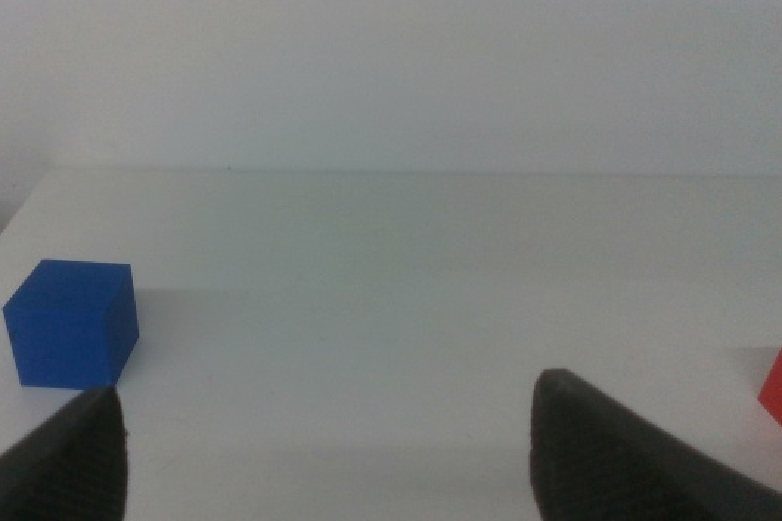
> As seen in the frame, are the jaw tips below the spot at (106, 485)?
No.
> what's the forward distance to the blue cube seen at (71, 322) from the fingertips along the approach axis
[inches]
8.2 inches.
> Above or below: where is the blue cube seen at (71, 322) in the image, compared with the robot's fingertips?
Above.
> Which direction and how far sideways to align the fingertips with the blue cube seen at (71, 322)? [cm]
Left by 12.8 centimeters.
